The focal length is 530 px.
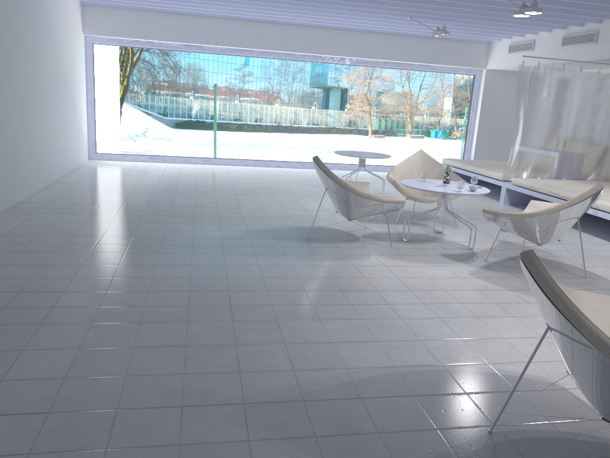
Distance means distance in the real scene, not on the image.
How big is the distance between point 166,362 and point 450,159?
7.56 m

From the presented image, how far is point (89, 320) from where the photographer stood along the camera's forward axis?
9.36 feet

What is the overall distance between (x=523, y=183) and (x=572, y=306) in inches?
217

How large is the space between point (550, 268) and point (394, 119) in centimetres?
756

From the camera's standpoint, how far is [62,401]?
2.11 meters

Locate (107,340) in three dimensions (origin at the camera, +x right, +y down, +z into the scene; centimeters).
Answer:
(-99, 56, 264)

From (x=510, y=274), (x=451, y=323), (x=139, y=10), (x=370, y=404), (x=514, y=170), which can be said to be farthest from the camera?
(x=139, y=10)

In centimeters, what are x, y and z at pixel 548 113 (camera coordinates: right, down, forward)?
(329, -156, 713)

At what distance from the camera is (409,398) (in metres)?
2.31

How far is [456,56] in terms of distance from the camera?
9590mm

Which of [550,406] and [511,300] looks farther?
[511,300]

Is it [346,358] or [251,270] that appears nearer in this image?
[346,358]

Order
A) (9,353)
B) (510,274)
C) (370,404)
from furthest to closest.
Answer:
(510,274) → (9,353) → (370,404)

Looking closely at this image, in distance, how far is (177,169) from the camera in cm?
862

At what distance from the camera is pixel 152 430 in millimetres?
1972

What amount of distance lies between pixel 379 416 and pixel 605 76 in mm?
6865

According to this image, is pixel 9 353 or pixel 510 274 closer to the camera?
pixel 9 353

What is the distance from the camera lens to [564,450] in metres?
2.02

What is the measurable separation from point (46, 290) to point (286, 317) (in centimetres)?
149

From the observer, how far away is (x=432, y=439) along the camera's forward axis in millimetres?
2027

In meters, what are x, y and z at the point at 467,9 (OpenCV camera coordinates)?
(2.02, -2.73, 6.57)

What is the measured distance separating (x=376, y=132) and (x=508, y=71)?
2.90m

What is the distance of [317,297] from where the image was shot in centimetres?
341
